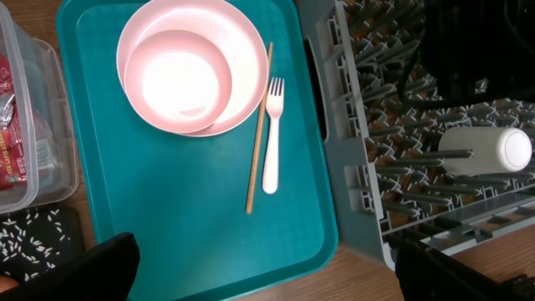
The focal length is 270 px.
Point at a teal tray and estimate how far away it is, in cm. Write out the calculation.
Location: (168, 179)
Edges: (82, 161), (315, 117)
Size in pixels = √((315 - 82)² + (161 - 117)²) = 237 px
Actual size ≈ 30.0 cm
Depth = focal length · actual size / size in pixels = 270 · 30.0 / 237 = 34.2 cm
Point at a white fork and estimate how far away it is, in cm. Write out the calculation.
Location: (276, 97)
Edges: (268, 193), (276, 78)
Size in pixels = √((276 - 268)² + (193 - 78)²) = 115 px
Actual size ≈ 16.2 cm
Depth = focal length · actual size / size in pixels = 270 · 16.2 / 115 = 38.0 cm
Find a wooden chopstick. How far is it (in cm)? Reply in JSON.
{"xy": [270, 51], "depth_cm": 38.7}
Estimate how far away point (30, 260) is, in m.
0.306
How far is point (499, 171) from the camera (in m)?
0.356
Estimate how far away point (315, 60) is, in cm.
36.6
